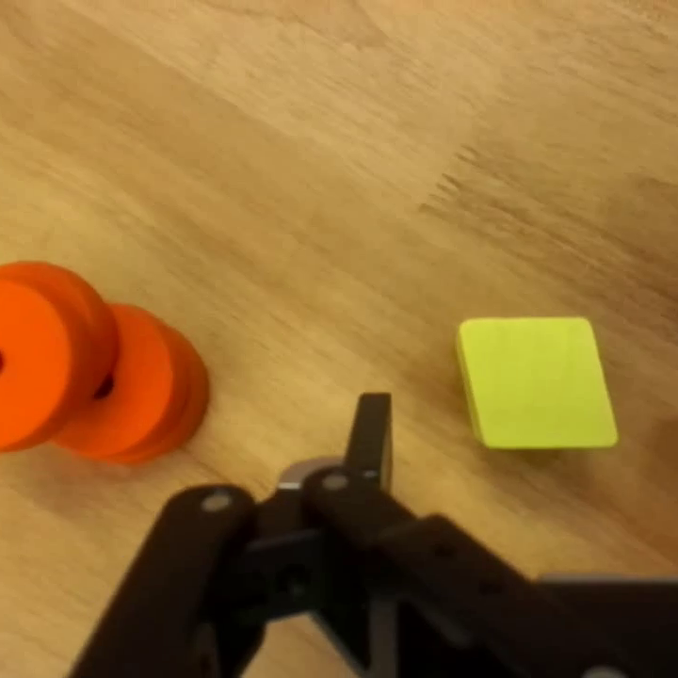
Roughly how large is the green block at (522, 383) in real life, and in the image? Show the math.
Actual size ≈ 3.0 cm
Opposite edges: (465, 384), (605, 382)
Size in the image = √((605 − 465)² + (384 − 382)²) = 140 px
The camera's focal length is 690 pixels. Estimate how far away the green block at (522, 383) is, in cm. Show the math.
Distance from the camera = focal length × actual size / size in the image = 690 × 3.0 / 140 = 14.8 cm
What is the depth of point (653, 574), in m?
0.177
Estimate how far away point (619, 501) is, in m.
0.178
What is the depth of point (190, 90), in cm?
19.0
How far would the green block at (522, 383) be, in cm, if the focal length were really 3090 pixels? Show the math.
Distance from the camera = focal length × actual size / size in the image = 3090 × 3.0 / 140 = 66.2 cm
